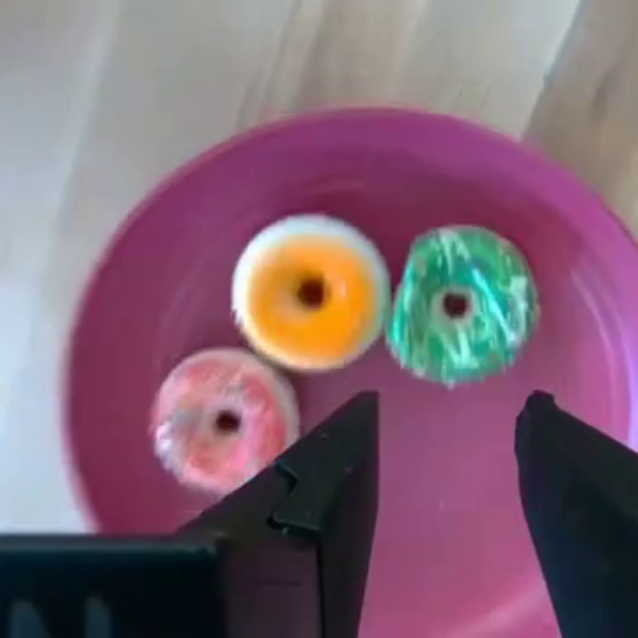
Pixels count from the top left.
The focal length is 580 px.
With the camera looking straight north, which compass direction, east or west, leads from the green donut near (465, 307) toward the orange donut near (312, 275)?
west
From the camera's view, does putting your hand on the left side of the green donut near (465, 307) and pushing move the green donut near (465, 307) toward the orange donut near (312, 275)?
no
